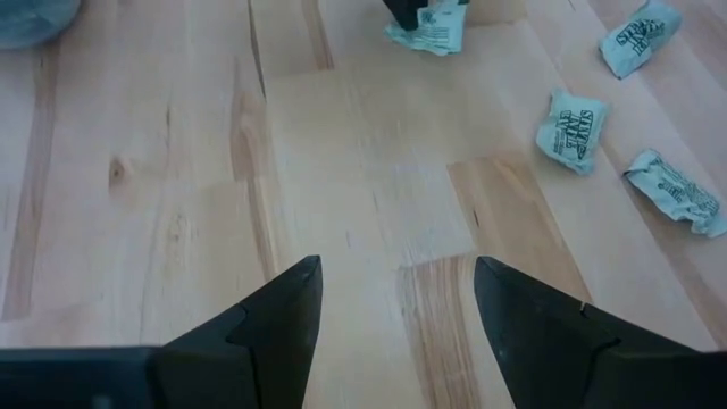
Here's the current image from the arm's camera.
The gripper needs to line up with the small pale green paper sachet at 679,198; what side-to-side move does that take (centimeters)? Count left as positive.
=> -14.3
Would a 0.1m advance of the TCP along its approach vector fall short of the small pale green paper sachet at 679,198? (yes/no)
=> no
